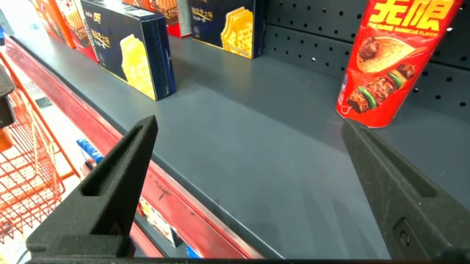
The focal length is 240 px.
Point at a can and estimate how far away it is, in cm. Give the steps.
Pixel: (404, 28)
Endpoints: (356, 34), (422, 69)
Apparent span = √((422 − 356)² + (69 − 34)²) = 75 px
Real span ≈ 7.8 cm
Distance from the camera = focal length × real span ÷ apparent span = 240 × 7.8 ÷ 75 = 25.0 cm
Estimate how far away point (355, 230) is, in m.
0.210
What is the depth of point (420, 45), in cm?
24.0
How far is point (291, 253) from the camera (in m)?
0.195
